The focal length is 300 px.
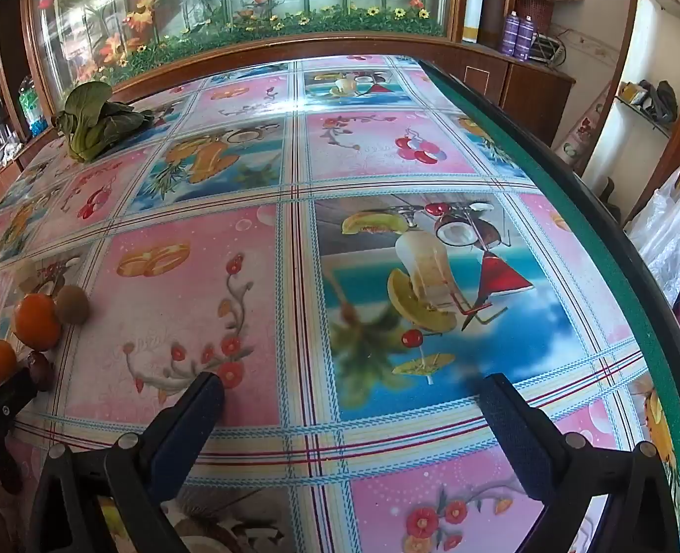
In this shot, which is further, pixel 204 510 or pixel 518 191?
pixel 518 191

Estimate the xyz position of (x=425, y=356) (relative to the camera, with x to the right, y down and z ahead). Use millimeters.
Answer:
(34, 32, 116)

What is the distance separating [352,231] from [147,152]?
0.244 m

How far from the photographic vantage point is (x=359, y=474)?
0.089 m

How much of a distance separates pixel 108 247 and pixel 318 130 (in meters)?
0.191

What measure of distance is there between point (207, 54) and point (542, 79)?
131.6 centimetres

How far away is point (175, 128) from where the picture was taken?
0.919 ft

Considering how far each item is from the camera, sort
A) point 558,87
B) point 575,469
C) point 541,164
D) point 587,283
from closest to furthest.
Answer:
point 575,469
point 587,283
point 541,164
point 558,87

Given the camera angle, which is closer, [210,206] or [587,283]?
[587,283]

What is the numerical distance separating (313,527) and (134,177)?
0.926 feet

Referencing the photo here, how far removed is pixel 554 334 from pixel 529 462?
79 mm

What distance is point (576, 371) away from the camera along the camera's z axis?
104 millimetres

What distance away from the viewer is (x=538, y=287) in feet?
0.443

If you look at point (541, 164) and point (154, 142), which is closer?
point (541, 164)

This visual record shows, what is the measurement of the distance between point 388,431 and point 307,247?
0.316ft

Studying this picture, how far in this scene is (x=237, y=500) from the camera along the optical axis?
8.2 centimetres

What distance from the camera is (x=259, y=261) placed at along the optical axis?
14.9cm

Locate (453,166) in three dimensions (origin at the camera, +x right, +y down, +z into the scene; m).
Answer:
(0.083, -0.082, 0.203)

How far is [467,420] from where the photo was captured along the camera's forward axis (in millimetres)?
98

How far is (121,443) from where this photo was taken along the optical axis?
59mm

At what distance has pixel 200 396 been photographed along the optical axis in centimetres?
8.9

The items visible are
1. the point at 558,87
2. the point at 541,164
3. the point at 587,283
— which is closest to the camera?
the point at 587,283

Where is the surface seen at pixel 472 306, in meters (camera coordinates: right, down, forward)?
(0.061, 0.013, 0.130)
